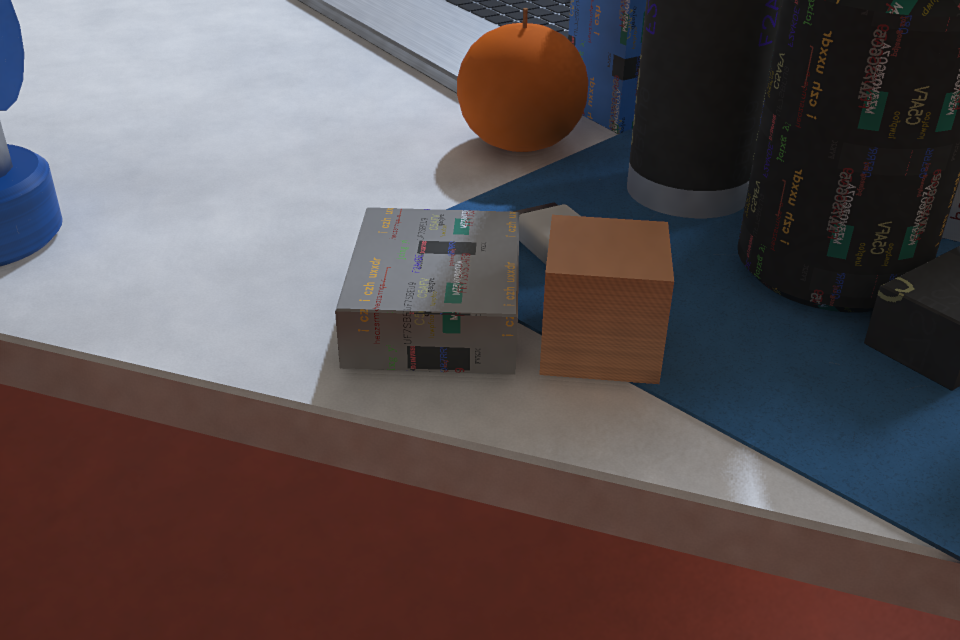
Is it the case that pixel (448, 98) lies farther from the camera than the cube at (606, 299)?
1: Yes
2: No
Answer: 1
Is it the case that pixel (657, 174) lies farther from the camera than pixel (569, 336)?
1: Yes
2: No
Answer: 1
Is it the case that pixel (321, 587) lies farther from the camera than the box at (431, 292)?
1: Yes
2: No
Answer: 1
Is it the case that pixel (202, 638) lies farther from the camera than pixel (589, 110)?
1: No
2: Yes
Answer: 2
